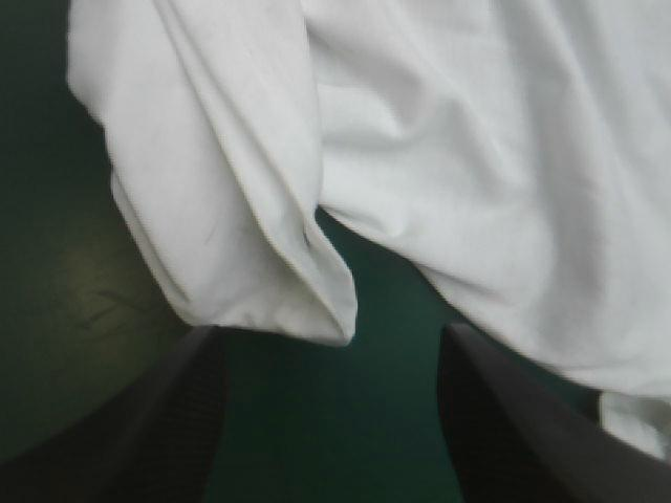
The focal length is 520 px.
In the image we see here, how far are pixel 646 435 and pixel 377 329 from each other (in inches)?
4.50

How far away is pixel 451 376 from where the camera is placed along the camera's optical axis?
0.109 m

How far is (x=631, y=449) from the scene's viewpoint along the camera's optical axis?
2.82 inches

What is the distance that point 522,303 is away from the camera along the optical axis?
201mm

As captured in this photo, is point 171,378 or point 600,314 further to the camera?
point 600,314

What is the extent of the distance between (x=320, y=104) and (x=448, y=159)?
52 millimetres

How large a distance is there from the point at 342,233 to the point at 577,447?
5.13 inches

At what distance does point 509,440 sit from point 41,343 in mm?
177

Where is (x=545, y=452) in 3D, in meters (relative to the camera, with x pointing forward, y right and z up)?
(0.070, 0.029, -0.030)

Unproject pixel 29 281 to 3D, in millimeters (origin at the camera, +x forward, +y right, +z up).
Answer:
(192, -111, -21)

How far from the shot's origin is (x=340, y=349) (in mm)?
199

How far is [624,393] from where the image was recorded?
20.4 cm

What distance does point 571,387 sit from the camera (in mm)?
206

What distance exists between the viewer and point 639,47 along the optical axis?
19.6cm

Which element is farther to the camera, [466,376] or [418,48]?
[418,48]

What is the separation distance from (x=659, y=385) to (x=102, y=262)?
0.715 feet

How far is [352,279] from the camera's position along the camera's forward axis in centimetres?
19.5

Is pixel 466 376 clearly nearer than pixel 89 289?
Yes

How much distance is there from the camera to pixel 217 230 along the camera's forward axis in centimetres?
17.1

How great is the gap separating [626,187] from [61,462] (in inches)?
7.96

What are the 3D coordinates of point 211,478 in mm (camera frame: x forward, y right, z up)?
(201, -46, -98)
